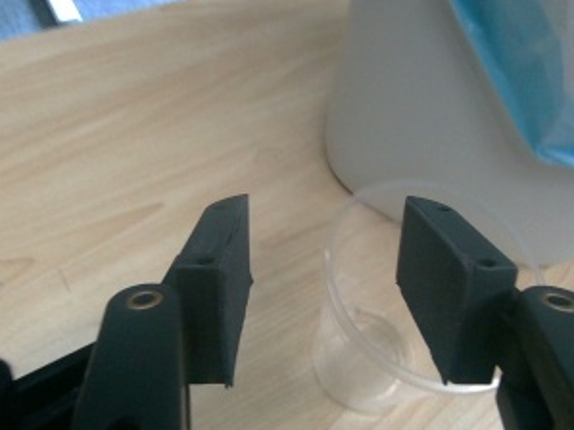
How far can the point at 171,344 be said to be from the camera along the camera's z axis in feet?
0.20

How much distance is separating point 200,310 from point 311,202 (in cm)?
17.9

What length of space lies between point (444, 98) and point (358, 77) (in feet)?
0.15

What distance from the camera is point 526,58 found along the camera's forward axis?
0.14 metres

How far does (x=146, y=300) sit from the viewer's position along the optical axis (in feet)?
0.24

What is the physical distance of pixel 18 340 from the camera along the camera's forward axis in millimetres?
192

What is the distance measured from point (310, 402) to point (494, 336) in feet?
0.43

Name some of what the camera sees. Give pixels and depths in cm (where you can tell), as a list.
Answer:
- clear plastic cup (381,358)
- blue-white bag (555,73): 13.3 cm

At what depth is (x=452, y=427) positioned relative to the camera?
189mm

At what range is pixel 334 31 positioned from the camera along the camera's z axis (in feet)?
1.18

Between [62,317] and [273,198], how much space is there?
128 millimetres

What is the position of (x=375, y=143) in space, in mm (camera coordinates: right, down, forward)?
(46, -37, 215)

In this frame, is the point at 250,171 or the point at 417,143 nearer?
the point at 417,143

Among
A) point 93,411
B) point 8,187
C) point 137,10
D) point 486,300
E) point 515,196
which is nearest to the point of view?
point 93,411

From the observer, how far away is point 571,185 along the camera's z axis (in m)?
0.18

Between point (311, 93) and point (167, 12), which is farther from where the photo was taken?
point (167, 12)

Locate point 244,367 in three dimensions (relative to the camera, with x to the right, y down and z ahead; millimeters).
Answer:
(-20, 72, 195)

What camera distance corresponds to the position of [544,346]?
61 millimetres
